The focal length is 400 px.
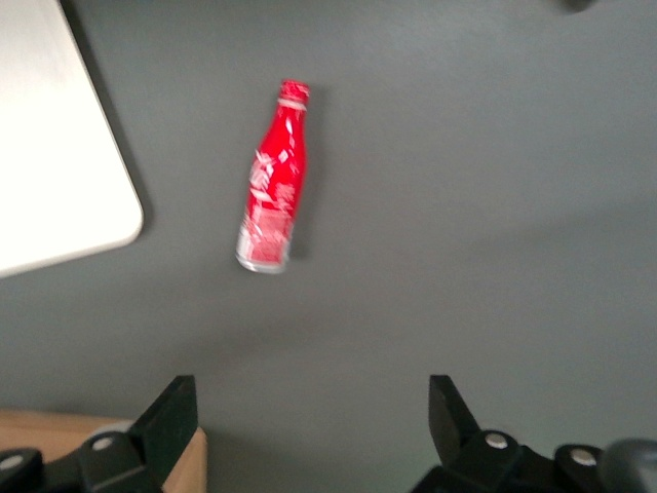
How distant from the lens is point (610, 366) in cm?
49.3

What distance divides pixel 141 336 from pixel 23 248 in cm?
16.0

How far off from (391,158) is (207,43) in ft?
0.71

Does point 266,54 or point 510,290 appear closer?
point 266,54

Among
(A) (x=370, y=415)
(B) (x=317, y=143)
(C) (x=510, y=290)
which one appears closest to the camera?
(B) (x=317, y=143)

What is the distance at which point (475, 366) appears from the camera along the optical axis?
1.595ft

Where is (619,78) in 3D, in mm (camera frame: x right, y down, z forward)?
(295, -174, 403)

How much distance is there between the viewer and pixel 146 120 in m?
0.40

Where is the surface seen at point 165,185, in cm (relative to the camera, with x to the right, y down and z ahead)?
(-17.9, -6.6, 42.1)

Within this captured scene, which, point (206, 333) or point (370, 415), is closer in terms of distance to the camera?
point (206, 333)

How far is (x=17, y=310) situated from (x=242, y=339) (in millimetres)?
261

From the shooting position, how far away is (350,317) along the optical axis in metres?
0.46

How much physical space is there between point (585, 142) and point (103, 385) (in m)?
0.62

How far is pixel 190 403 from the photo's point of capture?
0.14 m

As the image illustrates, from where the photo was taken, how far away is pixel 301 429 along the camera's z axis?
0.51 m

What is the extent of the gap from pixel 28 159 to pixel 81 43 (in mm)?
133

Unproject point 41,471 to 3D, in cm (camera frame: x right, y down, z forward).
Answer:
(-6.9, 5.3, 9.3)

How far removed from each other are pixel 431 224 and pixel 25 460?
1.306 feet

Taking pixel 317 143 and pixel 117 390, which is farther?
pixel 117 390

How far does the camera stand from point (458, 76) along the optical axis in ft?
1.31

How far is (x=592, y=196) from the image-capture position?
43.4 centimetres

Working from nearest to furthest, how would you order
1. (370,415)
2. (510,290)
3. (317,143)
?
(317,143), (510,290), (370,415)

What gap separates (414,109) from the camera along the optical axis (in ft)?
1.33
